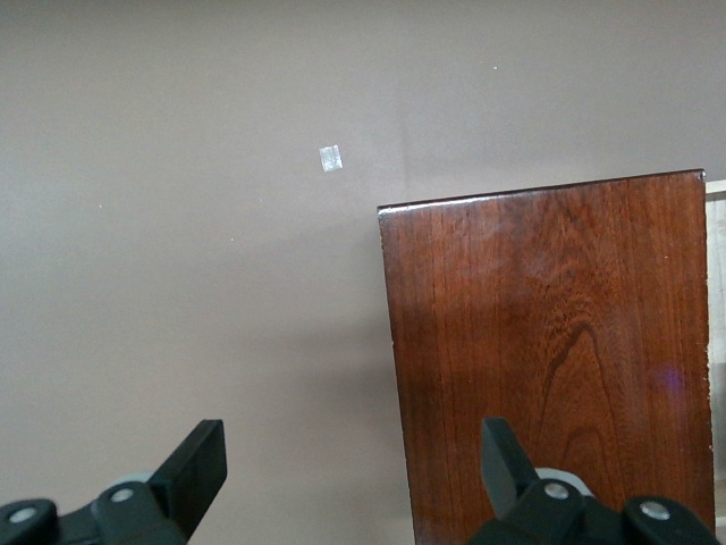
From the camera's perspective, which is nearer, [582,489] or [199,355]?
[582,489]

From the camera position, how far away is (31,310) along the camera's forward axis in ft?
1.97

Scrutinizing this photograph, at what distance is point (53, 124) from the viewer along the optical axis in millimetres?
567

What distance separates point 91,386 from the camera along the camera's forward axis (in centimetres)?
61.0

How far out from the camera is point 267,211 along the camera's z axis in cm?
56.5

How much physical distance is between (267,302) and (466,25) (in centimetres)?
42.3

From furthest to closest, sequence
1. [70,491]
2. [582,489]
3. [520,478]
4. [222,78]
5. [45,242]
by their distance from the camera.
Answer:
[70,491] > [45,242] > [222,78] > [582,489] > [520,478]

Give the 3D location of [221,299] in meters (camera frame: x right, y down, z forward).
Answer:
(-0.192, 0.029, 0.583)

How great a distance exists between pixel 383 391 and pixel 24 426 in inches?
20.37

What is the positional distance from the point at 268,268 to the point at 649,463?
454 millimetres

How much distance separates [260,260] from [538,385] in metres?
0.37

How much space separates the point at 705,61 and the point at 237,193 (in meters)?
0.58

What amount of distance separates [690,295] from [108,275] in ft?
2.14

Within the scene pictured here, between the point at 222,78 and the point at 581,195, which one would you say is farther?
the point at 222,78

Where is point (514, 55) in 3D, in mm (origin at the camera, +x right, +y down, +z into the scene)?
(178, -268, 525)

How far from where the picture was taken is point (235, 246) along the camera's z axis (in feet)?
1.88

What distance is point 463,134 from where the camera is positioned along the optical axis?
21.28 inches

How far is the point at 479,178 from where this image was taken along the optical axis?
0.55 metres

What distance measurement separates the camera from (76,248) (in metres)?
0.59

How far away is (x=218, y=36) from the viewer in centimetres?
54.1

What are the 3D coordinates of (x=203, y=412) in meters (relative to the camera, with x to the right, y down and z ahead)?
(-0.225, 0.187, 0.605)

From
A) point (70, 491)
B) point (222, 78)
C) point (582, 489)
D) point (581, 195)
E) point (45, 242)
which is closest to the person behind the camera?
point (582, 489)

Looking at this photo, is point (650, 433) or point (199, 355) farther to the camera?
point (199, 355)
